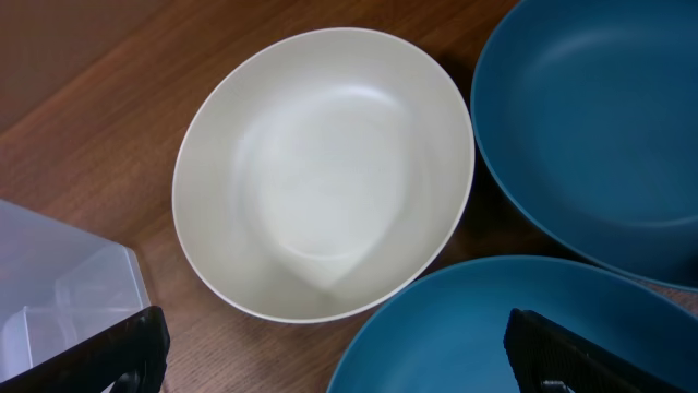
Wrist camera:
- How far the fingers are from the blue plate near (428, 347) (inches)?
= 5
